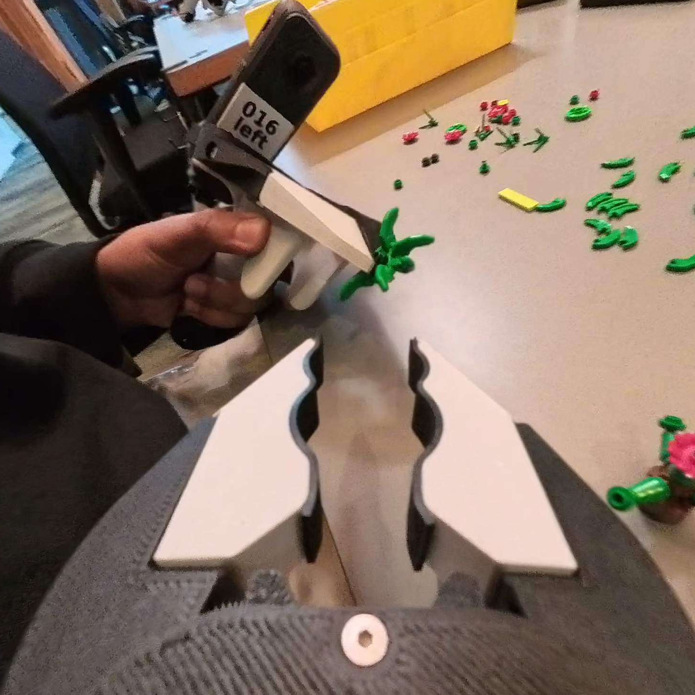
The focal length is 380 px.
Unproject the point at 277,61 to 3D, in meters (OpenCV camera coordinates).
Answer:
(-0.038, -0.162, 0.237)

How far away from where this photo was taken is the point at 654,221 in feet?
0.71

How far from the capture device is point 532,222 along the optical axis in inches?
9.87

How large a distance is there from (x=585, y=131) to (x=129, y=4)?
4.46 meters

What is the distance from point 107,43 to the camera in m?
2.88

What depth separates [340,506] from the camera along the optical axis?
0.16 m

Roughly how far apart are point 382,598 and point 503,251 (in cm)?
20.4

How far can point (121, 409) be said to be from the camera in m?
0.22

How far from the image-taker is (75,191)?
979mm

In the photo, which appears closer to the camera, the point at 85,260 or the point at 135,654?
the point at 135,654

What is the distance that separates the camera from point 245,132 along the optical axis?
26.1 cm

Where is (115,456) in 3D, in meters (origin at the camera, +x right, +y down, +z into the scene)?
(-0.114, 0.056, 0.194)

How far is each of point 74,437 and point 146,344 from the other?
112 millimetres

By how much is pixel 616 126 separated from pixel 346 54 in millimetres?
281

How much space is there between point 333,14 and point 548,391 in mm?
429

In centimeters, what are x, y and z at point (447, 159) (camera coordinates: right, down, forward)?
(8.9, -16.0, 34.0)

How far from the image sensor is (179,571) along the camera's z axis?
0.06m

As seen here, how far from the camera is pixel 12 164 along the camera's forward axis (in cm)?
483.1

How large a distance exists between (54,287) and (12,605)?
19.3 cm
